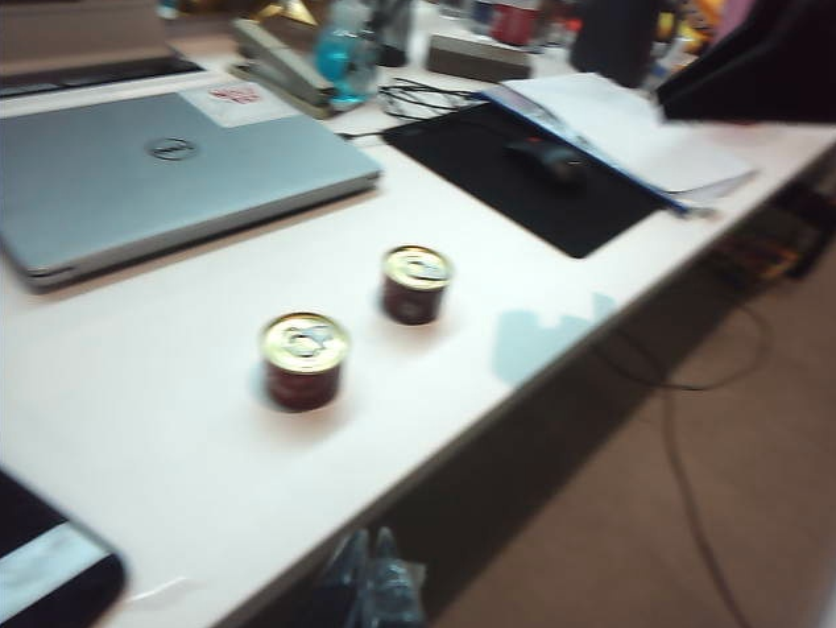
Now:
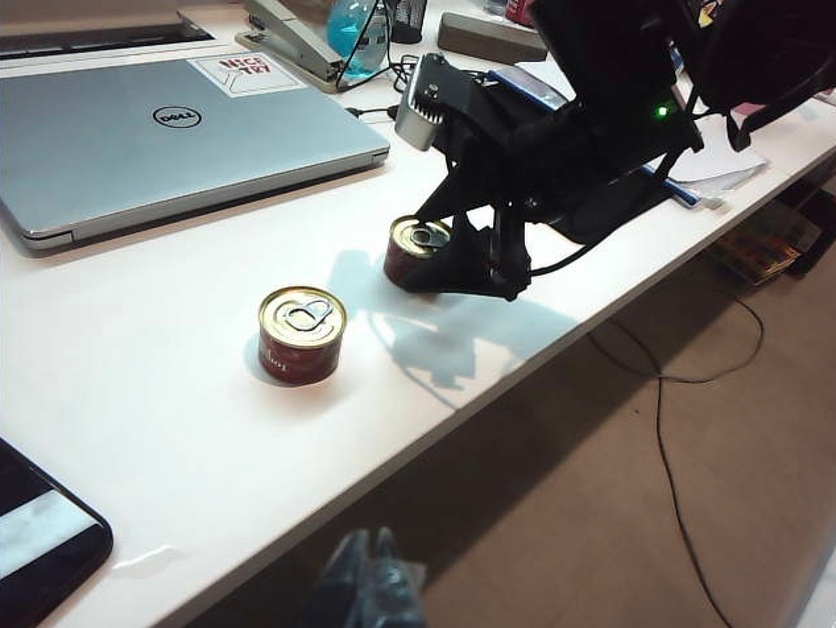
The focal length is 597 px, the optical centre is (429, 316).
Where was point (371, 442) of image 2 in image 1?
[379, 463]
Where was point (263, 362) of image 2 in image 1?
[266, 390]
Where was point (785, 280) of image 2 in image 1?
[785, 282]
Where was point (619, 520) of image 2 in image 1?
[634, 532]
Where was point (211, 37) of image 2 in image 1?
[202, 69]
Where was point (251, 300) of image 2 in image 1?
[251, 328]
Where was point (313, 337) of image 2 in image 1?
[315, 362]
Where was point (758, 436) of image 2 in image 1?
[769, 440]
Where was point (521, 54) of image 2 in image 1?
[506, 73]
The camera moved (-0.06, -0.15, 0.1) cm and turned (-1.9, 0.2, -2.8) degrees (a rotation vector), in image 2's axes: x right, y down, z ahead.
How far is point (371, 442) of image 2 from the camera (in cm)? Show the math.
Match in image 1: (379, 463)
Lens distortion: small
With the camera's turn undone = (379, 463) rotated by (1.9, -0.2, 2.8) degrees = (371, 440)
Parallax in y = 440 − 442 = -2 px, too small to triangulate
Depth ≈ 36.1 cm
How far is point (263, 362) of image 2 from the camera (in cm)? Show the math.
Match in image 1: (266, 390)
Lens distortion: small
With the camera's turn undone = (266, 390) rotated by (1.9, -0.2, 2.8) degrees = (261, 362)
Parallax in x = 261 − 263 = -2 px, too small to triangulate
Depth ≈ 37.9 cm
